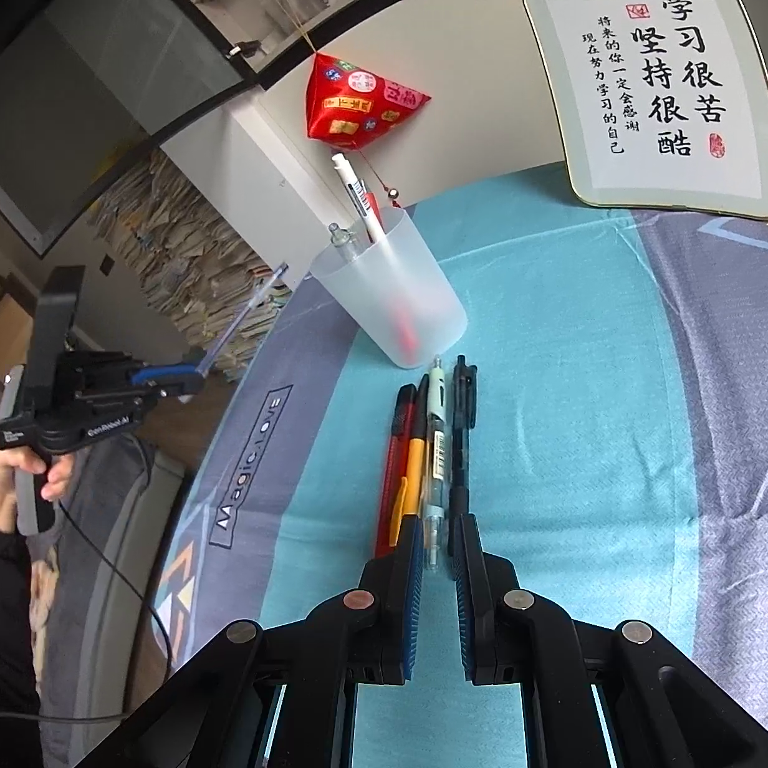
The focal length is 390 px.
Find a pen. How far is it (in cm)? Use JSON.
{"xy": [397, 454], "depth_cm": 22.9}
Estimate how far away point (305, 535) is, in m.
0.237
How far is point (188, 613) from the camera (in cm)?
25.6
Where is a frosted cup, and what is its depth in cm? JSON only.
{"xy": [397, 293], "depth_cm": 22.5}
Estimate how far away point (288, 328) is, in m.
0.423
